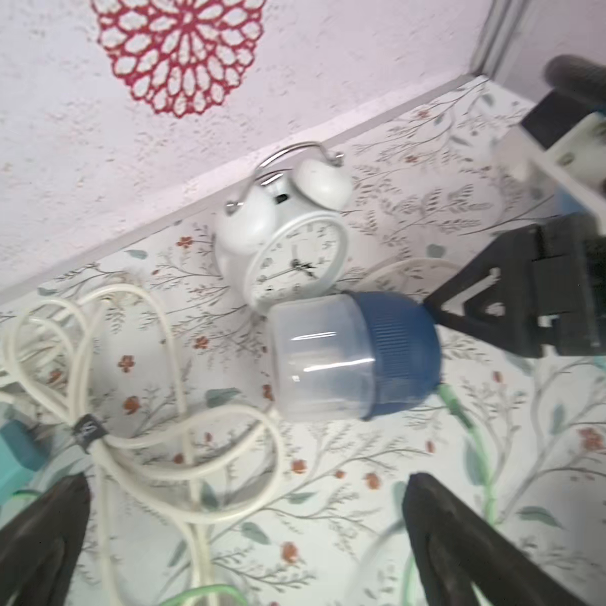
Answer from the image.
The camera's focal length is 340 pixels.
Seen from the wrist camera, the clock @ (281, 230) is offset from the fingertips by 1.6 cm right.
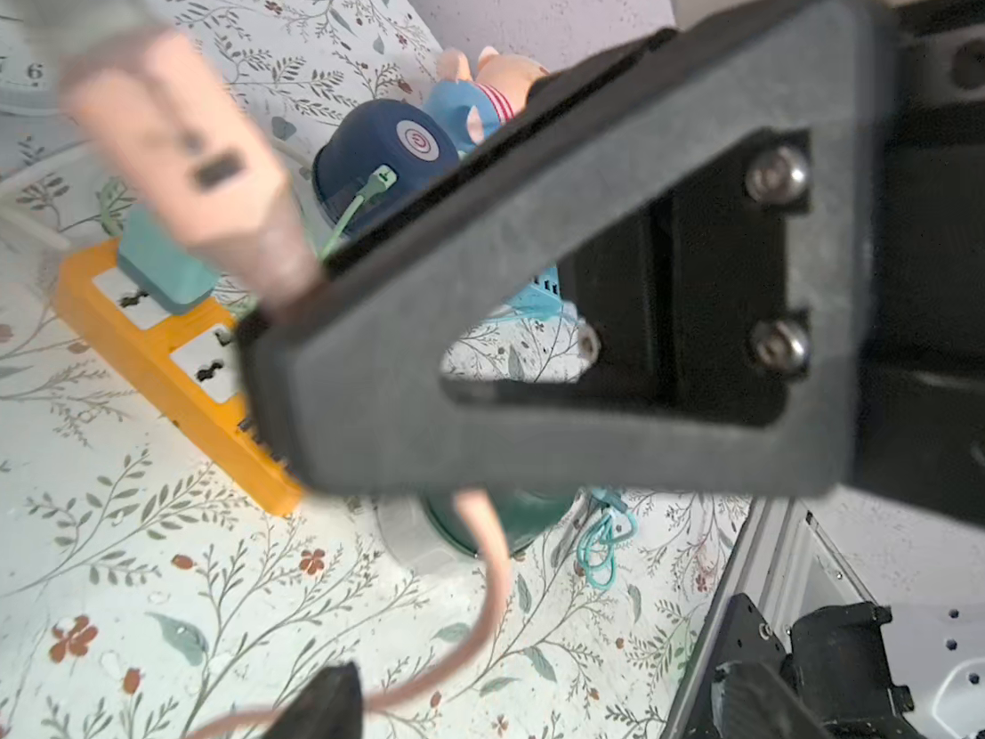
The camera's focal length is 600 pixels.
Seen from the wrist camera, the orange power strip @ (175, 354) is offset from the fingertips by 18.8 cm left.
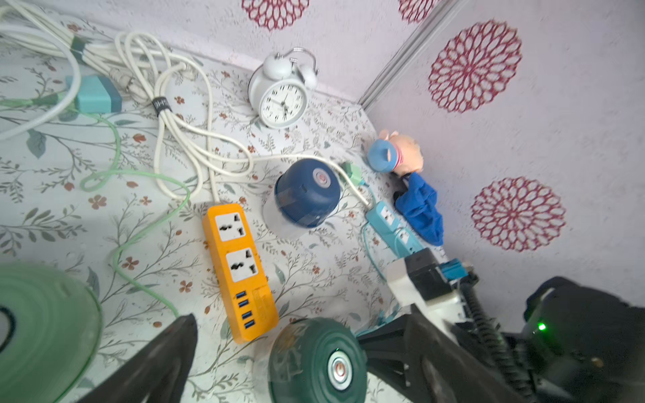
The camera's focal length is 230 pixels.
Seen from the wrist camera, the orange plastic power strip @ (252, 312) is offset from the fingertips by 6.2 cm left.
